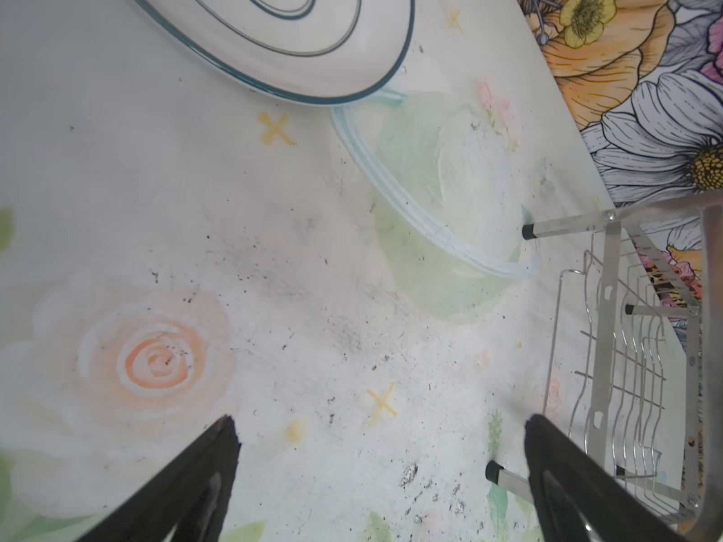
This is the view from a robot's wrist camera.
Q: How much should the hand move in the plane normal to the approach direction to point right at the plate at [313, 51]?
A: Left by 47 millimeters, up by 114 millimeters.
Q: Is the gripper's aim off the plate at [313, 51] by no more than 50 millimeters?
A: Nope.
